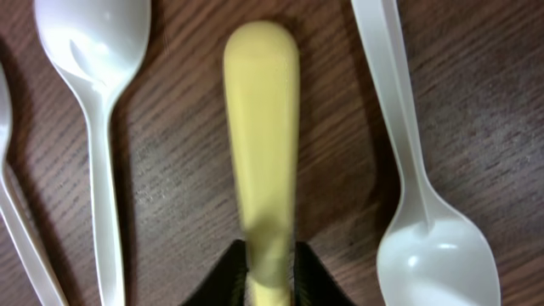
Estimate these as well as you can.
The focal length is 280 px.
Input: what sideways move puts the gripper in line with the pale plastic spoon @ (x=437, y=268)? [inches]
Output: right: 2.3 in
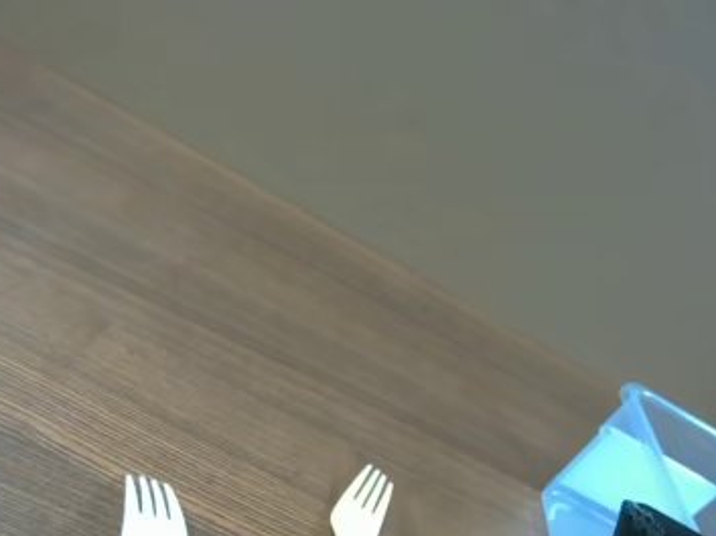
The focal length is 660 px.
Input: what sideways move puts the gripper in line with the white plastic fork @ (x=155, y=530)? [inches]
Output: left: 2.3 in
